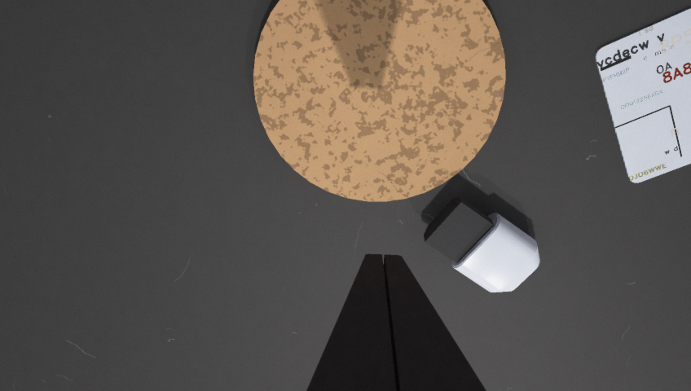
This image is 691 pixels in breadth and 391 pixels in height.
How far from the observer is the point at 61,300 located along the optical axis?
0.724 ft

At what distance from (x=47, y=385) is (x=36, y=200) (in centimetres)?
10.4

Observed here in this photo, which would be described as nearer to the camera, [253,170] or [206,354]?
[253,170]

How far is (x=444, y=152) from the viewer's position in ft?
0.58

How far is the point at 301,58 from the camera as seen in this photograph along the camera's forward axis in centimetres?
16.7

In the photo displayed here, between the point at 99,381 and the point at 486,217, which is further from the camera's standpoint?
the point at 99,381

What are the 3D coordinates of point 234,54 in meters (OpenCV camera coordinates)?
(-0.039, -0.049, 0.171)

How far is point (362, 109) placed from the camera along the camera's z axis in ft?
0.57

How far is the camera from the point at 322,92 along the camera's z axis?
171mm

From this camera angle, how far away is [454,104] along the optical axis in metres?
0.17

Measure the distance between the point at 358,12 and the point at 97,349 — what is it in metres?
0.19

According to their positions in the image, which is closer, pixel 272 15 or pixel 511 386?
pixel 272 15

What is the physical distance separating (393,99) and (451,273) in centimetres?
7.8

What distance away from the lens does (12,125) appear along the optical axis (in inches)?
7.35

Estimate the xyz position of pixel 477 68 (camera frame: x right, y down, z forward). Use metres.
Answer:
(0.044, -0.043, 0.165)

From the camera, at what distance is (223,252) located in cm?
20.6
